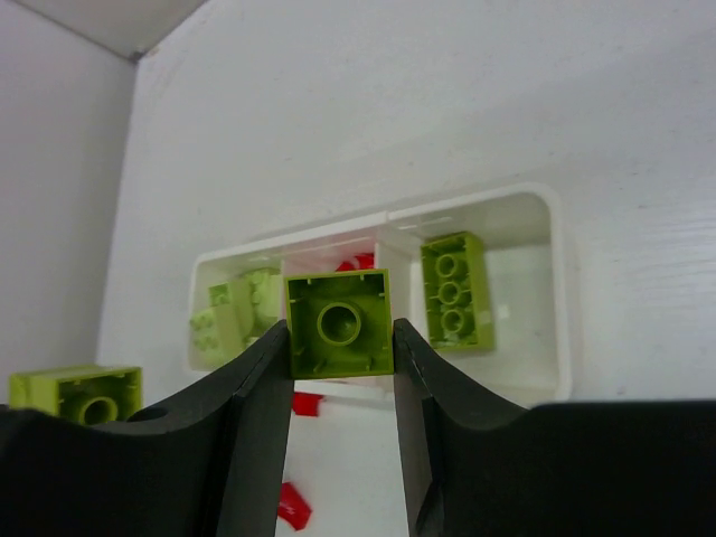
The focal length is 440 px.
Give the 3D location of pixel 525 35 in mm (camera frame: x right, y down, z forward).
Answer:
(101, -145, 269)

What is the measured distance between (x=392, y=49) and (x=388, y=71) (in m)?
0.02

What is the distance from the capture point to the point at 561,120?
0.809 ft

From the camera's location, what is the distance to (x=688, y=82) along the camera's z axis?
210 mm

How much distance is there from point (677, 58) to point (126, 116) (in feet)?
2.56

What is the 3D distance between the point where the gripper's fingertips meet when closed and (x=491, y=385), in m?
0.13

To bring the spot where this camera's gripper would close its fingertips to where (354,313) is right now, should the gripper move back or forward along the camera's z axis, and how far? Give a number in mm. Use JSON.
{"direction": "back", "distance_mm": 18}

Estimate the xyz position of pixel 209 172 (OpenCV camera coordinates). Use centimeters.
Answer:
(-16.8, -11.0, 49.3)

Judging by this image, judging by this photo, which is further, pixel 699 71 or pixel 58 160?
pixel 58 160

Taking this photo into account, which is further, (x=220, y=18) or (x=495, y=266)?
(x=220, y=18)

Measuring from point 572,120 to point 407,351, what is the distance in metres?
0.20

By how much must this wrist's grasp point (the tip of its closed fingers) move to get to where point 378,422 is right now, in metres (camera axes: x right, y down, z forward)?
(0.018, 0.081, 0.143)

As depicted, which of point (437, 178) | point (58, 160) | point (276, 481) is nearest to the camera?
point (276, 481)

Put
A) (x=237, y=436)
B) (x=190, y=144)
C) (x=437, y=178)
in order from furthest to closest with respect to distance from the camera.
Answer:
(x=190, y=144)
(x=437, y=178)
(x=237, y=436)

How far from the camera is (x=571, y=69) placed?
0.25 meters

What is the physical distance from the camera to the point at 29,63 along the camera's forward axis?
2.127 feet

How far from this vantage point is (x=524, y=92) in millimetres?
263

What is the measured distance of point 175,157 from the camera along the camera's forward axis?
557mm

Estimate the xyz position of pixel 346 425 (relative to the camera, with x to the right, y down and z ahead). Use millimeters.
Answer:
(-10, 108, 310)

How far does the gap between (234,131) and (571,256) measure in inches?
14.75

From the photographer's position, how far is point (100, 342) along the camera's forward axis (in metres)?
0.61

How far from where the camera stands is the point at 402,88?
0.33 m

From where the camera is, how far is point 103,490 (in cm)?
4.3

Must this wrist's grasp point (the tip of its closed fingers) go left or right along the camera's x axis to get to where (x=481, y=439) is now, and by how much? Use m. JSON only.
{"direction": "right", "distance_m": 0.017}

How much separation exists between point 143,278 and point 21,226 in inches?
9.09

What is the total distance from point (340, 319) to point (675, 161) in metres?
0.18

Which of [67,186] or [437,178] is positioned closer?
[437,178]
